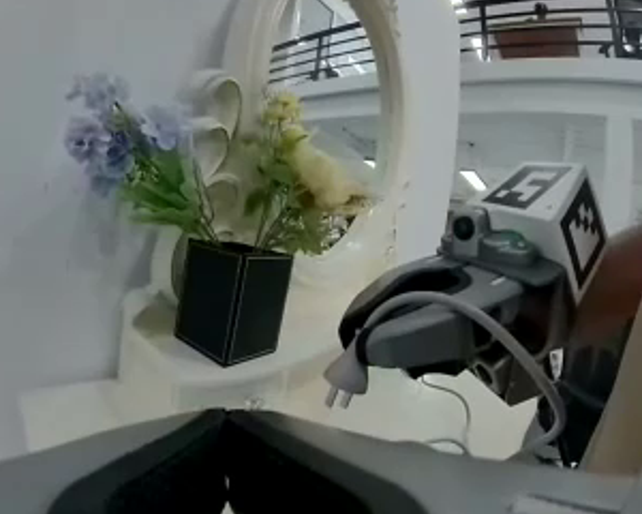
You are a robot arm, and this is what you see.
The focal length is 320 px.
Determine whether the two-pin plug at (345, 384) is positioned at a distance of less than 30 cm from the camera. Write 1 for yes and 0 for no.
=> 1
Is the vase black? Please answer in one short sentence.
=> Yes, the vase is black.
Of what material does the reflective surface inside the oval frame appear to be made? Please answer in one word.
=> Glass
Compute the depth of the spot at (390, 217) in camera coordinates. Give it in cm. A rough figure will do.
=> 81 cm
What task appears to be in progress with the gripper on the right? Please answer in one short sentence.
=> The gripper appears to be handling a power plug attached to a cable.
